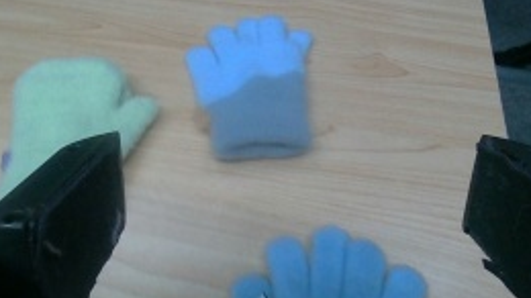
Q: Tell me the distance from the camera to the grey cuff at pixel (x=252, y=86). Give it in inches. Answer in JSON.
A: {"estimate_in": 11.0}
Q: Quick check: how far is the plain green mitten at pixel (x=68, y=109) from the grey cuff at pixel (x=252, y=86)? Give it in inches. Answer in JSON.
A: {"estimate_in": 4.3}
Q: Not the length, the width: how wide is the grey cuff at pixel (x=252, y=86)? Give it in inches. Answer in JSON.
A: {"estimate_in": 2.2}
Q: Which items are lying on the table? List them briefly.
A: A mitten and two gloves
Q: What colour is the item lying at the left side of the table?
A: Pale green
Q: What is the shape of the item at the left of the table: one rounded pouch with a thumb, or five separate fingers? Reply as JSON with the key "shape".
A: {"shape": "one rounded pouch with a thumb"}
